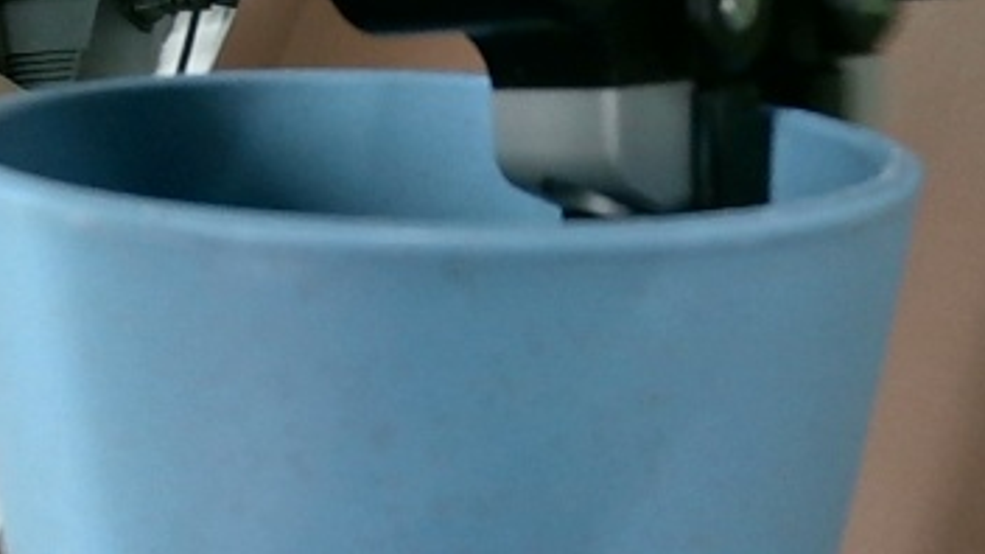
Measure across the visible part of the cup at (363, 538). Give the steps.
True span ~ 7.2 cm
Edge pixels: (1, 538), (838, 538)
Apparent span = 838 - 1 = 837 px
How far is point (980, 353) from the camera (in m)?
0.46
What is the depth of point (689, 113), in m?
0.10
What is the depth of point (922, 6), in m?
0.51
